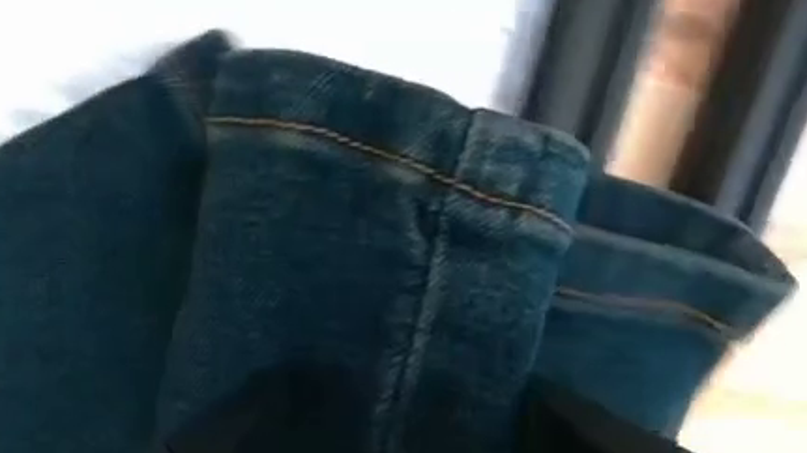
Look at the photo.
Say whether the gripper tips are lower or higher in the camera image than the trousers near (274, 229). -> Lower.
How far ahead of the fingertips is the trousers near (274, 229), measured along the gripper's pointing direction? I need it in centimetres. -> 1.1 centimetres.
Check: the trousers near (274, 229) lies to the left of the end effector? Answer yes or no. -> Yes.
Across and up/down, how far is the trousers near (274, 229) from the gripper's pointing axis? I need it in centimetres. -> Left: 2.2 centimetres and up: 2.8 centimetres.
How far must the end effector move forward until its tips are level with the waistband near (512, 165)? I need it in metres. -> 0.007 metres.
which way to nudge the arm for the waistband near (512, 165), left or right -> Right.
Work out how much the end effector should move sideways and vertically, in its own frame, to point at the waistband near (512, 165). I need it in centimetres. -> Right: 1.9 centimetres and up: 4.0 centimetres.
